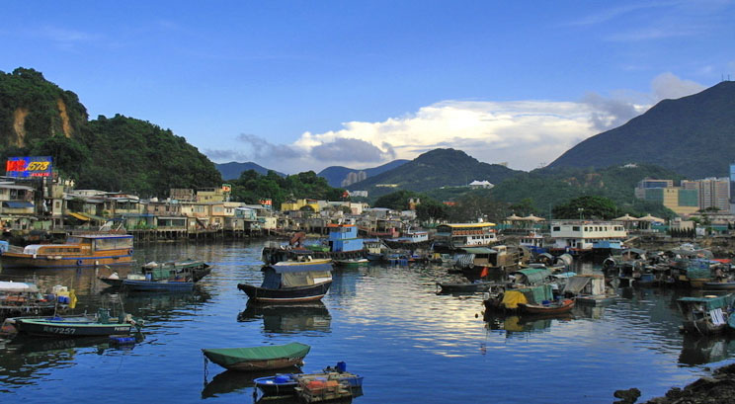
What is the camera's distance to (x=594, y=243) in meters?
64.5

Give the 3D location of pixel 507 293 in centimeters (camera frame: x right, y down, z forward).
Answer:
(696, 458, 2967)

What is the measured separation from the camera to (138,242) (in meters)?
70.1

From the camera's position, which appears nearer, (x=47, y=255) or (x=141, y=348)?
(x=141, y=348)

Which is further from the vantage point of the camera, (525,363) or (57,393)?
(525,363)

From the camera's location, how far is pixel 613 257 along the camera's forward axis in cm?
5216

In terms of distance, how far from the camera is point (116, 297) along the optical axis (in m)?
31.4

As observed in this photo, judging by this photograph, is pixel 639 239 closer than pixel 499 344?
No

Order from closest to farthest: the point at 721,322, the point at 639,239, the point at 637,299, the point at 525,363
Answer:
the point at 525,363 < the point at 721,322 < the point at 637,299 < the point at 639,239

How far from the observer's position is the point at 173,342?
22.8 m

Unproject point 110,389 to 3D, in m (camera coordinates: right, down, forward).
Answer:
(-7.51, 5.48, 17.39)

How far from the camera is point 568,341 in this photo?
24.5 m

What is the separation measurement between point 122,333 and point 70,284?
15.2 meters

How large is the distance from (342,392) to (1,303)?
16.7 meters

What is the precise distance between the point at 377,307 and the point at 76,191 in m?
60.6

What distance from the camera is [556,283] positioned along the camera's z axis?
113 ft

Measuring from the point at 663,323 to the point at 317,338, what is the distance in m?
16.6

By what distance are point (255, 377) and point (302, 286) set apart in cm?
1350

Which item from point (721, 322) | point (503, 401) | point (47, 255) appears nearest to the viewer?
point (503, 401)

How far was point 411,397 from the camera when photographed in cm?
1709

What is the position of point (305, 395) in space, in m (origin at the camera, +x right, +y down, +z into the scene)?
(-1.68, 5.28, 16.23)

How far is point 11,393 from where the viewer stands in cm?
1678

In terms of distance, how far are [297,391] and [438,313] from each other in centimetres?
1461
